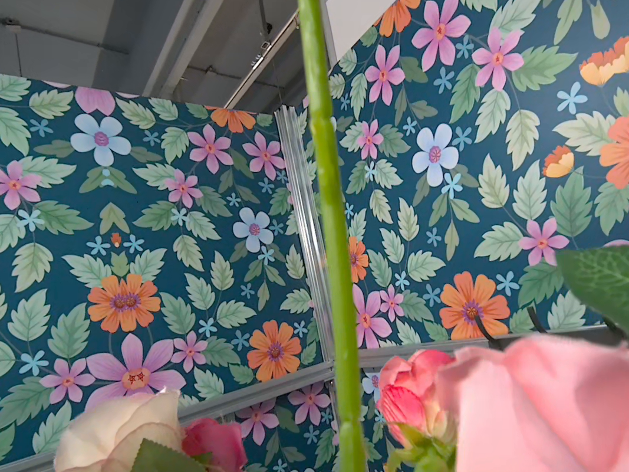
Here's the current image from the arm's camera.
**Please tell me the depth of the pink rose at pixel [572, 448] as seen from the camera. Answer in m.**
around 0.067 m

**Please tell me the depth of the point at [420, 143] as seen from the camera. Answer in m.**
around 0.647 m

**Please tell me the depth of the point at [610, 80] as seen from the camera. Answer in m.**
around 0.429 m

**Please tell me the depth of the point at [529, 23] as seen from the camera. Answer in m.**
around 0.498 m

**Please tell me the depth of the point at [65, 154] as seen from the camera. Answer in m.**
around 0.680 m

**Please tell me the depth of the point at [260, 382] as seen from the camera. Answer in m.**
around 0.766 m

